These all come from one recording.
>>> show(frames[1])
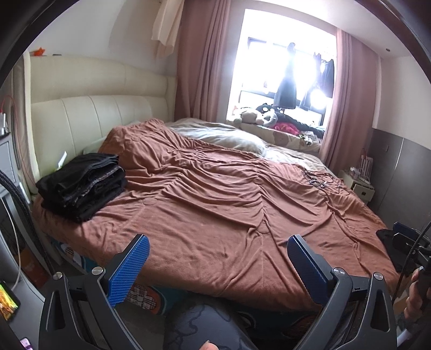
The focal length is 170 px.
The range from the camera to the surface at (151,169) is 738 millimetres.
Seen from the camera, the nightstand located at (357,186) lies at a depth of 1288 millimetres.
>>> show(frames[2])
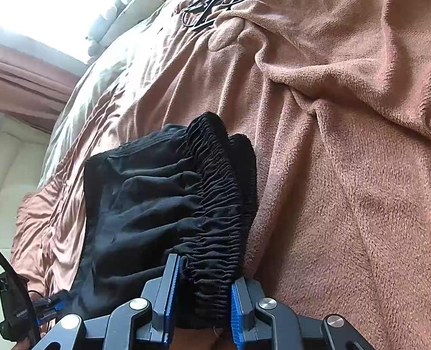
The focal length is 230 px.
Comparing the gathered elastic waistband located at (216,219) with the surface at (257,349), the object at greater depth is the gathered elastic waistband located at (216,219).
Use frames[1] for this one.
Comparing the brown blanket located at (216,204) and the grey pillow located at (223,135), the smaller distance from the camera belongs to the brown blanket.
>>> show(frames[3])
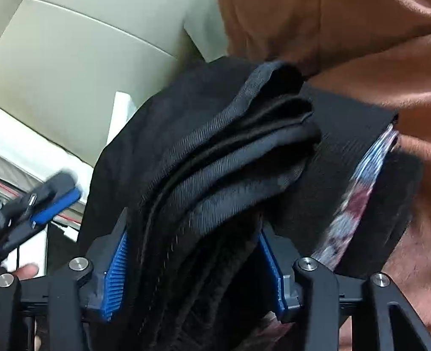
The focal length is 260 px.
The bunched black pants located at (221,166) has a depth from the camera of 89 millimetres.
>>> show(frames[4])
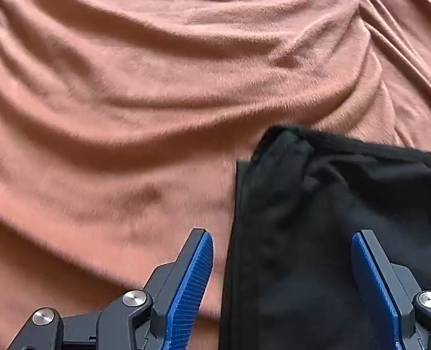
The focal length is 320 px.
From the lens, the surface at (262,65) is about 237 millimetres away.
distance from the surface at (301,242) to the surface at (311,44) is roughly 170 millimetres
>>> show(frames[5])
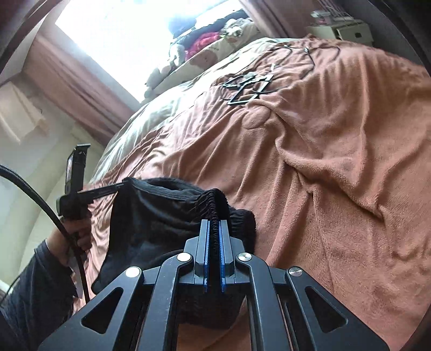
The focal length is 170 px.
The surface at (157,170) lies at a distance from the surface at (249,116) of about 224 millimetres.
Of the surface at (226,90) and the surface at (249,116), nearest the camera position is the surface at (249,116).
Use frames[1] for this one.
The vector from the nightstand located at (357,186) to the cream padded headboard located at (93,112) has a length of 2333 millimetres.
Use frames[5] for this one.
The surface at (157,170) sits 358 millimetres from the camera.
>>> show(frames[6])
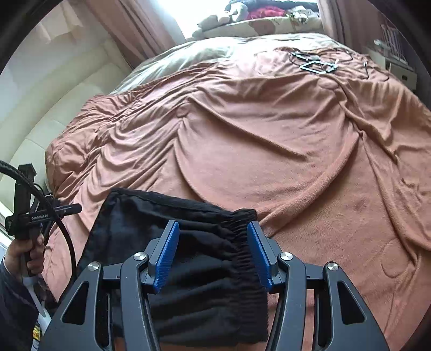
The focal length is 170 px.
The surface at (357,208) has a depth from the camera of 159 millimetres.
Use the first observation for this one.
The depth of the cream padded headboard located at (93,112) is 687 millimetres.
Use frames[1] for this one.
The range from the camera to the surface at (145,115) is 1222 millimetres.
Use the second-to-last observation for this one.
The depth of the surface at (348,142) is 150 millimetres.
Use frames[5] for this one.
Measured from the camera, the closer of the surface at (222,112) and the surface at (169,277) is the surface at (169,277).
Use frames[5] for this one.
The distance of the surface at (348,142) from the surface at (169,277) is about 215 millimetres.
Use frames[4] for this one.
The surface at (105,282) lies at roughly 172 millimetres from the camera.
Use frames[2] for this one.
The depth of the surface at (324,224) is 123 millimetres.
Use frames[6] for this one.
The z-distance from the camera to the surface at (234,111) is 348 millimetres.
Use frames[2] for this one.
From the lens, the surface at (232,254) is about 108 millimetres away.
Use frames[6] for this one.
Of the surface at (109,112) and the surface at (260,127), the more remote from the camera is the surface at (109,112).
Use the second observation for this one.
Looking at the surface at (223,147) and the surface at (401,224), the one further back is the surface at (223,147).
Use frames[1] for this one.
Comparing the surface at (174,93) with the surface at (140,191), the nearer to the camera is the surface at (140,191).
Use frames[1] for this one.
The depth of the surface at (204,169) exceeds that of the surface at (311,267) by 780 millimetres.
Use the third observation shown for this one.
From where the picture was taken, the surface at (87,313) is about 62 millimetres away.
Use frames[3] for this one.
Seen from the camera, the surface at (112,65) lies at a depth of 406 millimetres.
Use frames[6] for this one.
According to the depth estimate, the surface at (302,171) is 223 millimetres from the camera.
